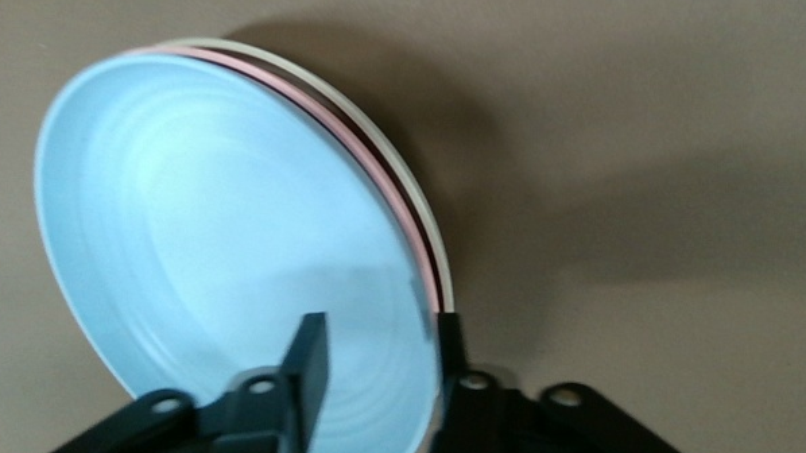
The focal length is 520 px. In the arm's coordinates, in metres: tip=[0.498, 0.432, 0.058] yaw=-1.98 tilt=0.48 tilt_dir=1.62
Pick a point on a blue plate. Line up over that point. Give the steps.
Blue plate: pixel (205, 216)
Where the gripper would land: (416, 295)
Error right in the image ~ -0.097 m
Error up in the image ~ 0.013 m
Image right, in the arm's axes = (cos(yaw), sin(yaw)) = (cos(-1.98), sin(-1.98)) = (-0.398, -0.917)
Image up, in the arm's axes = (-sin(yaw), cos(yaw)) = (0.917, -0.398)
Move = error right * image right + error up * image up = -0.097 * (-0.398, -0.917) + 0.013 * (0.917, -0.398) = (0.051, 0.084) m
Target = tip + move = (0.498, 0.432) + (0.051, 0.084) = (0.549, 0.516) m
Distance to move = sqrt(0.051**2 + 0.084**2) = 0.098 m
Already lined up (within 0.02 m)? 0.098 >= 0.02, so no
